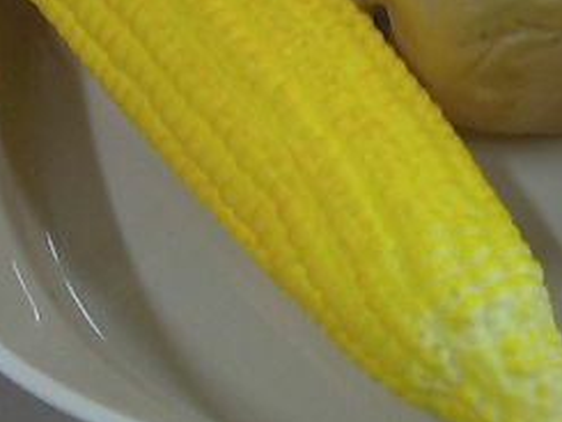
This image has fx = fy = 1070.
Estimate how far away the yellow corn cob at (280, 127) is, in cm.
17.9
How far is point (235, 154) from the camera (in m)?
0.175
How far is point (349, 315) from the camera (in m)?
0.167
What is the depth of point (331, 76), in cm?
17.4
